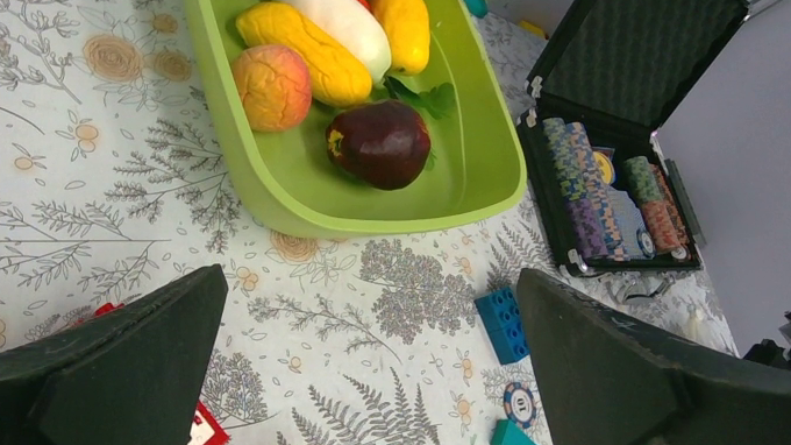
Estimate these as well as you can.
In which lateral direction, left or right, does the green tray at pixel [477, 172] sit relative to the gripper?
Right
Is it a move to the right to line the TCP up with the blue block at pixel [512, 443]? Return a boolean.
True
By how much should the gripper move forward to bring its tips level with the blue block at pixel [512, 443]?
0.040 meters
Camera distance of the green tray at pixel [477, 172]?
0.483 meters
